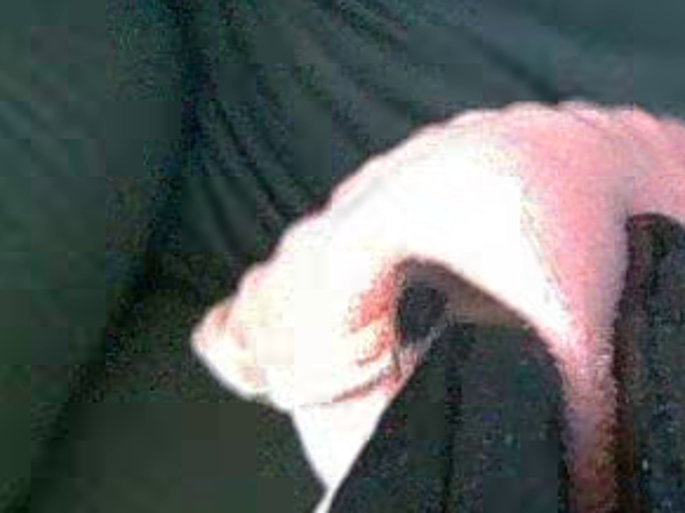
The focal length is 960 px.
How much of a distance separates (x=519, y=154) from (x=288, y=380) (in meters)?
0.05

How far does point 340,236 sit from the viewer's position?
116 millimetres

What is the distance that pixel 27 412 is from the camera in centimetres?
39.2

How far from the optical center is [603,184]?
0.316ft

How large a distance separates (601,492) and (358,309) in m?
0.04

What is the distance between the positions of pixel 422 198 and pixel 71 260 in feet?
1.15

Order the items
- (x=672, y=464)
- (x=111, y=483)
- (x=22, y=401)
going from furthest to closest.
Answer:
(x=111, y=483) → (x=22, y=401) → (x=672, y=464)

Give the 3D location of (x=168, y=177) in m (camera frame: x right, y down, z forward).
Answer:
(-0.090, -0.043, 0.526)

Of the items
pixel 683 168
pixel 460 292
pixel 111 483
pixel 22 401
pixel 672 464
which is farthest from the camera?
pixel 111 483

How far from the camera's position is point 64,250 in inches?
16.68

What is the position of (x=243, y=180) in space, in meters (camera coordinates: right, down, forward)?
(-0.053, -0.043, 0.549)

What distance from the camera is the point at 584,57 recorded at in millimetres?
490

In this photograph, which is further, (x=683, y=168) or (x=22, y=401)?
(x=22, y=401)

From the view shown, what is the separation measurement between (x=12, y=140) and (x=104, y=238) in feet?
0.20

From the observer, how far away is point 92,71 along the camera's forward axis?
48.0 centimetres

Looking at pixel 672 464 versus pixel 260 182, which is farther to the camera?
pixel 260 182

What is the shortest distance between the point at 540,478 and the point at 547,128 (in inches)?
1.82

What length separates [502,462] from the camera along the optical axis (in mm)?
66

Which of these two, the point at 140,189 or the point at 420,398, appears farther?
the point at 140,189

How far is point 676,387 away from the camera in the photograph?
0.07 meters

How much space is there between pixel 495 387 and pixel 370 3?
0.46 m

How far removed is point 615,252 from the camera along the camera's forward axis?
0.09 m

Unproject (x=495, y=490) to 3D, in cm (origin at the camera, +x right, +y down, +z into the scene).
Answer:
(1.0, 1.6, 6.4)
